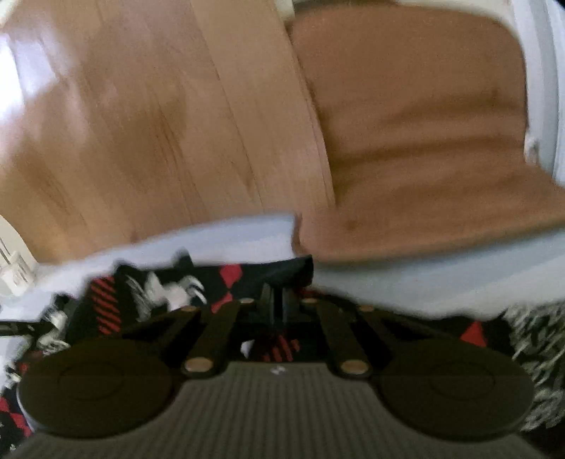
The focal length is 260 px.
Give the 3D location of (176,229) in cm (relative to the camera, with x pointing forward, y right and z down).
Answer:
(39.2, -15.6, 0.3)

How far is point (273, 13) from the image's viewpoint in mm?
229

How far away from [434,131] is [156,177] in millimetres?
394

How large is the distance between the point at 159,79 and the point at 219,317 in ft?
1.051

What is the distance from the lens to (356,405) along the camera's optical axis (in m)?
0.042

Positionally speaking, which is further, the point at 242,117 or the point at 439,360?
the point at 242,117

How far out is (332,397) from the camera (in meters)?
0.045

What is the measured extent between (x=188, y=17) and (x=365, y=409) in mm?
370

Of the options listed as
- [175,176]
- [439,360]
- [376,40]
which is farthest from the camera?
[175,176]

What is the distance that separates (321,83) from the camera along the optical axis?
0.885 feet

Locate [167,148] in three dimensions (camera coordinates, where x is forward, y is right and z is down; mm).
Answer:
(329, -149, -109)

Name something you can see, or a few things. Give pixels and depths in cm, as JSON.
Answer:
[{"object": "brown padded cushion", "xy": [416, 141], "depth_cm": 29.1}]

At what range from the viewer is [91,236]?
406 mm

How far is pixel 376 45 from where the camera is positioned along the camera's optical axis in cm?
24.1

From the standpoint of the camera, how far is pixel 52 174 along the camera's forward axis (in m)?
0.333

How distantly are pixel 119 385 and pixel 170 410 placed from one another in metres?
0.014

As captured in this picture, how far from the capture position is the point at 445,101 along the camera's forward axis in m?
0.268

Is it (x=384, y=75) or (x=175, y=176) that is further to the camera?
(x=175, y=176)
